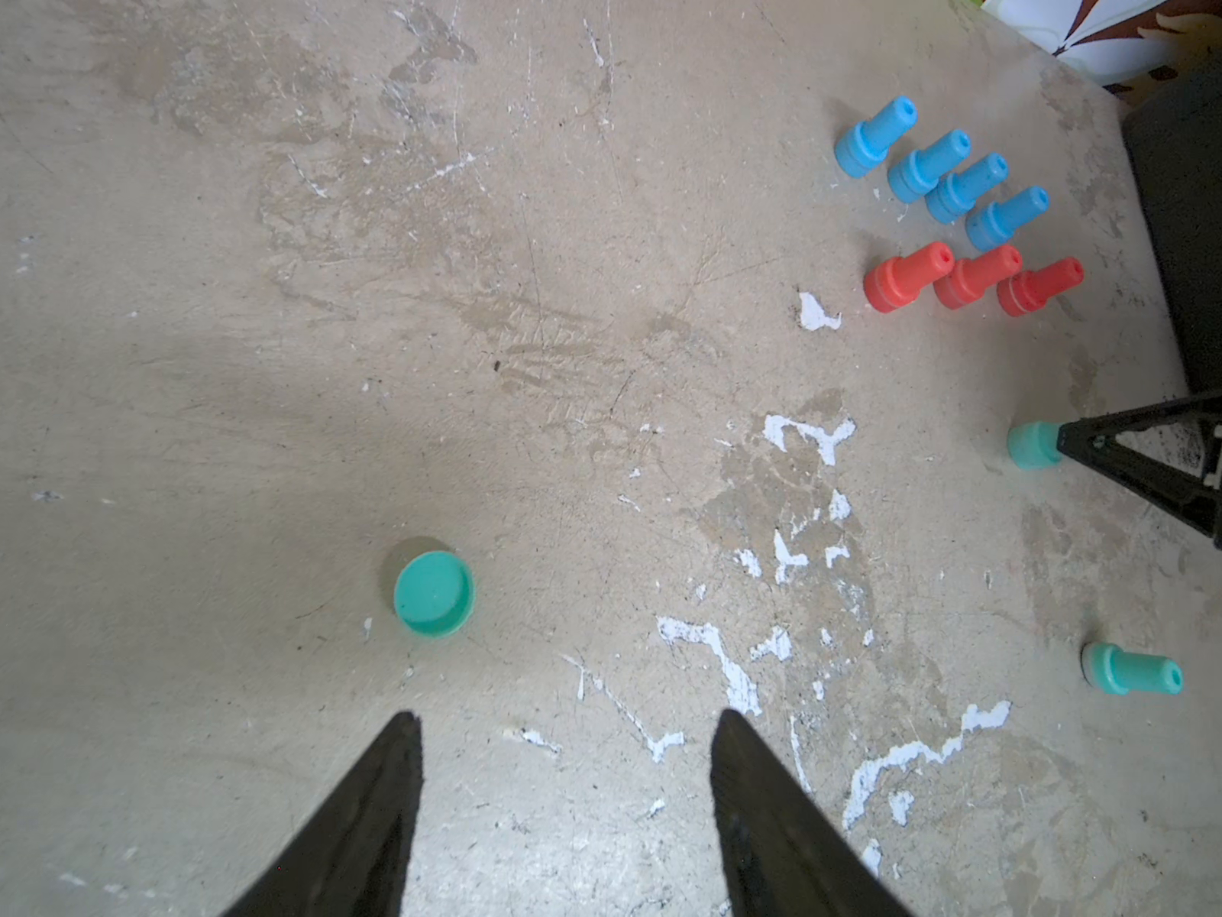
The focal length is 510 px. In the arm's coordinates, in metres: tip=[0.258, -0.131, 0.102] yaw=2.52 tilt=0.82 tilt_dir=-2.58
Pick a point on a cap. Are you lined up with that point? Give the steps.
Cap: at (435, 594)
Spot straight below the gripper: (472, 679)
Gap right in the image ≈ -0.014 m
Gap up in the image ≈ 0.027 m
Image right, in the arm's axes = (cos(yaw), sin(yaw)) = (cos(2.52), sin(2.52)) = (-0.813, 0.582)
Image up, in the arm's axes = (-sin(yaw), cos(yaw)) = (-0.582, -0.813)
Move = gap right × image right + gap up × image up = -0.014 × (-0.813, 0.582) + 0.027 × (-0.582, -0.813) = (-0.004, -0.030) m
New position = tip + move = (0.258, -0.131) + (-0.004, -0.030) = (0.254, -0.161) m
Length of the move = √((-0.004)² + (-0.030)²) = 0.030 m
Lined up (within 0.02 m)? 0.030 ≥ 0.02, so no
